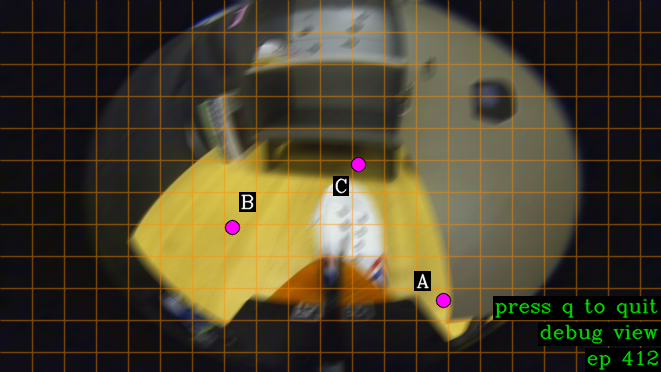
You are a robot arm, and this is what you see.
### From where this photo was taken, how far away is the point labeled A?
0.168 metres

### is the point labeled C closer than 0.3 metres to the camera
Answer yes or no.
no

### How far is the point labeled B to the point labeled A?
0.408 metres

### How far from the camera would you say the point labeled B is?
0.288 metres

